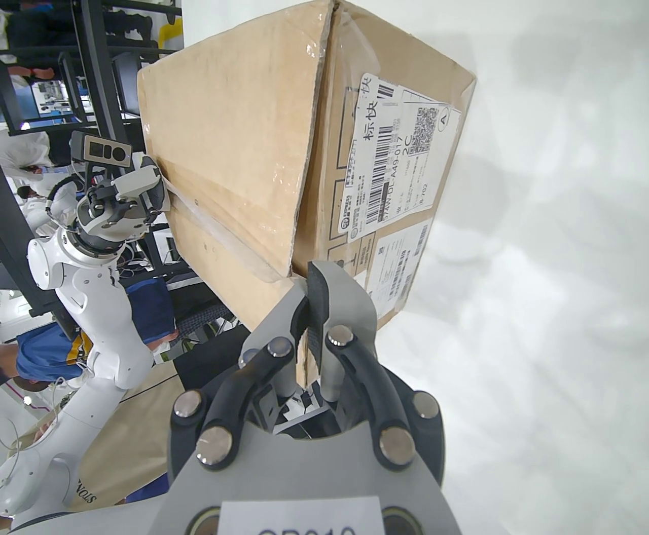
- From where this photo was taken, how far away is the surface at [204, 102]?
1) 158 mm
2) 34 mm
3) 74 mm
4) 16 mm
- 1
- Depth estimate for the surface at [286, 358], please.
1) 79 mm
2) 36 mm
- 1
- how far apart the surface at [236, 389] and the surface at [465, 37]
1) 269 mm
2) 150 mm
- 1
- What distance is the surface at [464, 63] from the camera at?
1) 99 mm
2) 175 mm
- 2
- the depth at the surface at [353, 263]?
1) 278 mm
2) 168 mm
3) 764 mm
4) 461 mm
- 2
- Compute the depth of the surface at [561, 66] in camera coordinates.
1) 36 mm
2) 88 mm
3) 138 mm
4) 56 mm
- 3
